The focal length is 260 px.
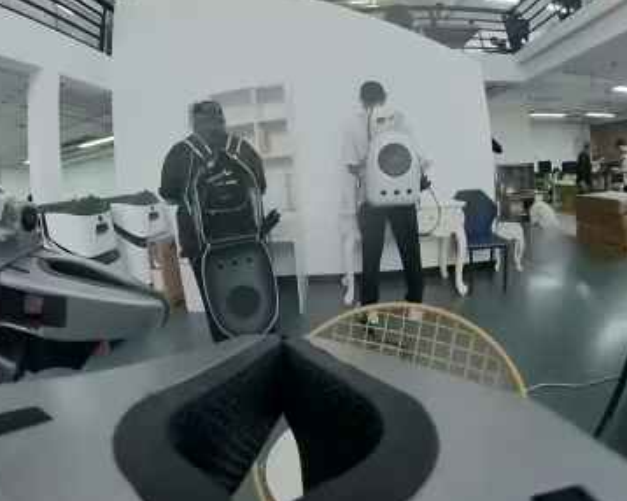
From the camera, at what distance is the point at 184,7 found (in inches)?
75.78

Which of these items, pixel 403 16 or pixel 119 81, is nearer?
pixel 119 81

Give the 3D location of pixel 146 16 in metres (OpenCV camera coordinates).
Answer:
(-1.885, -2.644, 1.955)

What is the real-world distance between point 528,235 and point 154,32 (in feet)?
17.91

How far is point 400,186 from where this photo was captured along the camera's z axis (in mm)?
1488

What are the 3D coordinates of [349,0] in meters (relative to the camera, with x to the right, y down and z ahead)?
(1.055, -6.017, 4.802)

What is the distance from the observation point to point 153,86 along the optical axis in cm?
219.0

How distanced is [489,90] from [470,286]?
4.29 m

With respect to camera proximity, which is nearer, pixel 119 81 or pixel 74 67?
pixel 74 67

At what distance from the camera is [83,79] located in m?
1.83

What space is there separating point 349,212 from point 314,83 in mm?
1233

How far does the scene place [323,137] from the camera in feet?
7.29

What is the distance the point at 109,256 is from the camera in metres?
1.73

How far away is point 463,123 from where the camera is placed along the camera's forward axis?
6.953 feet

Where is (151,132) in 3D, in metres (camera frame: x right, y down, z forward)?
(-1.720, -1.230, 2.317)

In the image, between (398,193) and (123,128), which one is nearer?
(398,193)

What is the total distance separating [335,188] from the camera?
7.668 ft

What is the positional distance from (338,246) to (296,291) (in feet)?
1.90

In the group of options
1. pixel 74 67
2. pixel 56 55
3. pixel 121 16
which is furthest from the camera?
pixel 121 16

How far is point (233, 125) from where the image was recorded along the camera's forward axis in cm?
209.3

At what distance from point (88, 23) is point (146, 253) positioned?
3.24 metres

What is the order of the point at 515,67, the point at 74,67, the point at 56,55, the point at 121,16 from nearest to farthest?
the point at 56,55, the point at 74,67, the point at 121,16, the point at 515,67

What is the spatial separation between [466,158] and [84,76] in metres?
4.03
